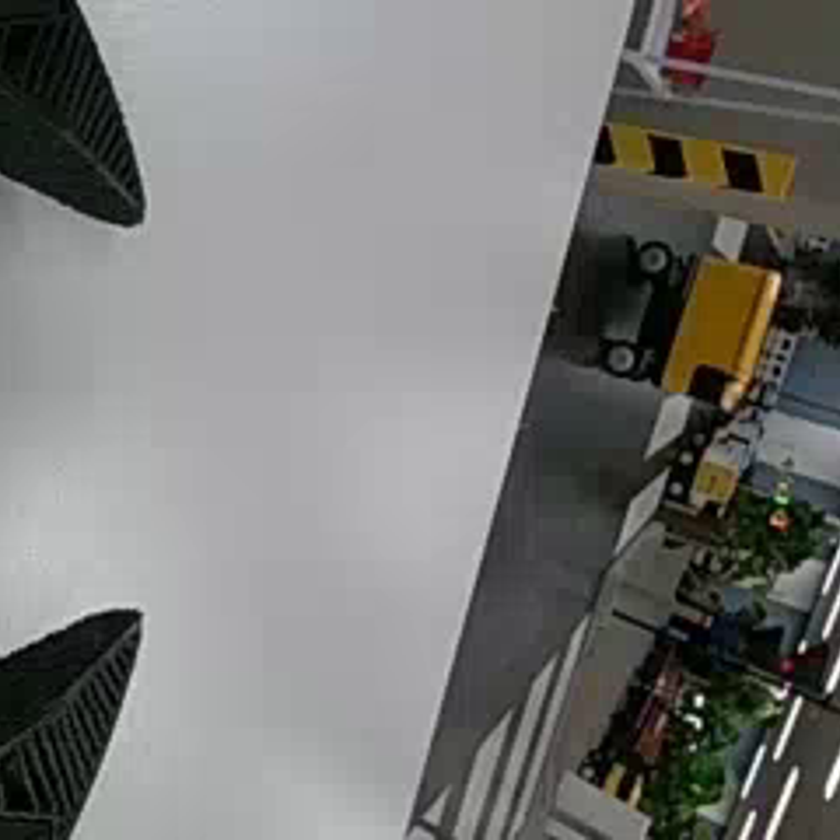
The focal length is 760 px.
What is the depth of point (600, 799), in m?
6.947
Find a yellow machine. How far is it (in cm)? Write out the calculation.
Location: (736, 288)
Edge pixels: (700, 397), (743, 268)
Span in the image = √((743 − 700)² + (397 − 268)²) = 136 px
True span ≈ 67.4 cm
Distance = focal length × true span / span in the image = 760 × 67.4 / 136 = 376.6 cm
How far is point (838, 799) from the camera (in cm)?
709.3
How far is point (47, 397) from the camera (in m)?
0.194
